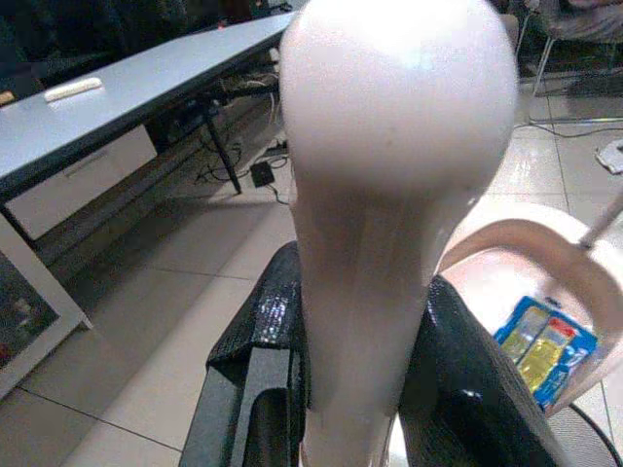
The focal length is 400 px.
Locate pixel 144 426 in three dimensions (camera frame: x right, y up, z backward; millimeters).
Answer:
(-384, -435, -895)

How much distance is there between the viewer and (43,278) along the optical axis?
110.2 cm

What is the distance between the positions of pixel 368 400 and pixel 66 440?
111.6 cm

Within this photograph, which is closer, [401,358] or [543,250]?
[401,358]

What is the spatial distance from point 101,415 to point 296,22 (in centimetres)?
111.8

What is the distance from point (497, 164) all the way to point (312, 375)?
4.9cm

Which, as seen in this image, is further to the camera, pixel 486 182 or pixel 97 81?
pixel 97 81

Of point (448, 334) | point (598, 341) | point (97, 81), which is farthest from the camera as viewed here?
point (97, 81)

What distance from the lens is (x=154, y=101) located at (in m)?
0.633

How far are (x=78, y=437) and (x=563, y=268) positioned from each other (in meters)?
1.043

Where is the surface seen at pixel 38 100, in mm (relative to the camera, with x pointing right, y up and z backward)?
(-659, 317, -946)

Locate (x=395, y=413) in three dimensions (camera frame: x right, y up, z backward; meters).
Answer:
(0.017, -0.037, -0.082)

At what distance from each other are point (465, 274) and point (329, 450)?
557mm

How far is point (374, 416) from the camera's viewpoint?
0.074 metres

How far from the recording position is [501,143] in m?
0.067

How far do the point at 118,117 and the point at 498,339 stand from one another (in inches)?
24.61

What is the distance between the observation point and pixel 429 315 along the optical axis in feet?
0.224

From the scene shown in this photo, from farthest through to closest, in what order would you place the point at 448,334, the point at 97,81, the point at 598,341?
the point at 97,81 → the point at 598,341 → the point at 448,334

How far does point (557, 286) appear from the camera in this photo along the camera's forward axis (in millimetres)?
545

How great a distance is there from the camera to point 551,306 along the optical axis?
538 millimetres

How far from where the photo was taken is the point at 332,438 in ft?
0.267

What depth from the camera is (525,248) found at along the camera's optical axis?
1.848ft

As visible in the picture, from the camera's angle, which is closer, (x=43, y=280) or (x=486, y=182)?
(x=486, y=182)
